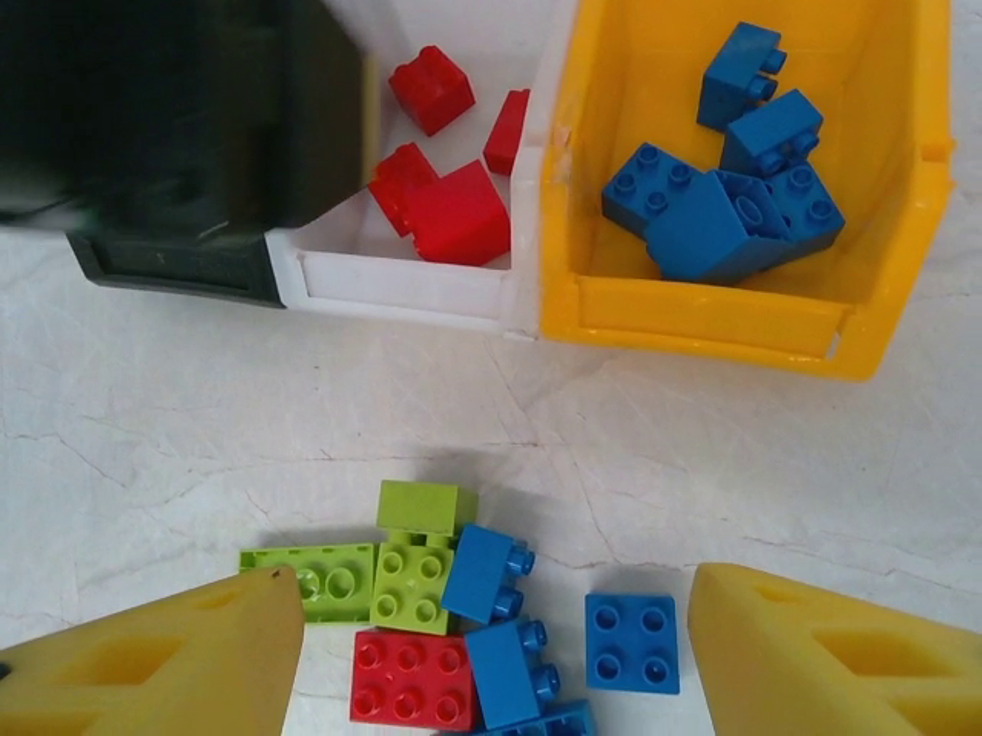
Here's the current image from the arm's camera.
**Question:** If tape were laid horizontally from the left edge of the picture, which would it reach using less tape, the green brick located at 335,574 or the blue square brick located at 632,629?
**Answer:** the green brick

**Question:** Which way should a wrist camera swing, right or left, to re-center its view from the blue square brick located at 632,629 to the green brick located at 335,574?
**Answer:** left

